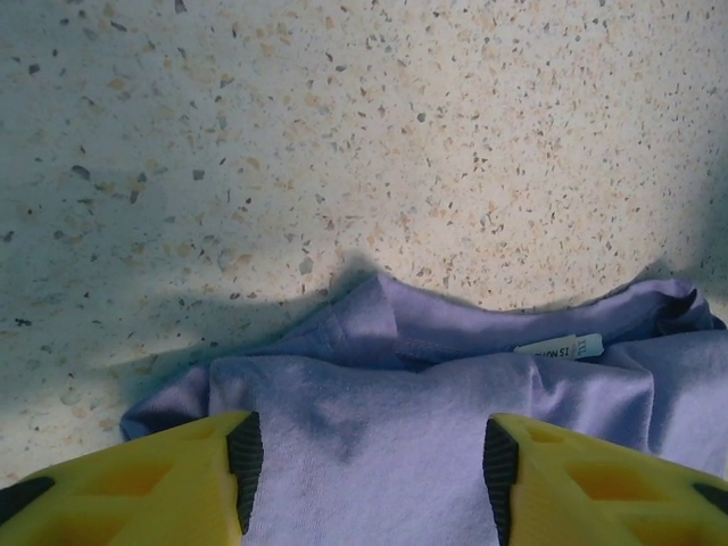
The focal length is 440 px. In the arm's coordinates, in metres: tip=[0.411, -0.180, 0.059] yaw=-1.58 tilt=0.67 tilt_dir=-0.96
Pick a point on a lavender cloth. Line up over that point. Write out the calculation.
Lavender cloth: at (388, 397)
Where the gripper would land: (321, 398)
Error right in the picture ~ 0.020 m
Error up in the picture ~ -0.004 m
Picture right, in the arm's axes = (cos(yaw), sin(yaw)) = (cos(-1.58), sin(-1.58)) = (-0.009, -1.000)
Picture up, in the arm's axes = (-sin(yaw), cos(yaw)) = (1.000, -0.009)
Move = error right * picture right + error up * picture up = 0.020 * (-0.009, -1.000) + (-0.004) * (1.000, -0.009) = (-0.004, -0.020) m
Target = tip + move = (0.411, -0.180) + (-0.004, -0.020) = (0.407, -0.200) m
Distance to move = sqrt((-0.004)**2 + (-0.020)**2) = 0.02040 m
Already lined up (within 0.02 m)? 0.02040 >= 0.02, so no
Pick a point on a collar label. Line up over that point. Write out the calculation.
Collar label: at (557, 347)
Where the gripper would land: (321, 398)
Error right in the picture ~ 0.121 m
Error up in the picture ~ -0.008 m, ignoring height (the point only appears above the landing spot because of the viewpoint)
Picture right, in the arm's axes = (cos(yaw), sin(yaw)) = (cos(-1.58), sin(-1.58)) = (-0.009, -1.000)
Picture up, in the arm's axes = (-sin(yaw), cos(yaw)) = (1.000, -0.009)
Move = error right * picture right + error up * picture up = 0.121 * (-0.009, -1.000) + (-0.008) * (1.000, -0.009) = (-0.009, -0.121) m
Target = tip + move = (0.411, -0.180) + (-0.009, -0.121) = (0.402, -0.301) m
Distance to move = sqrt((-0.009)**2 + (-0.121)**2) = 0.121 m
Already lined up (within 0.02 m)? 0.121 >= 0.02, so no
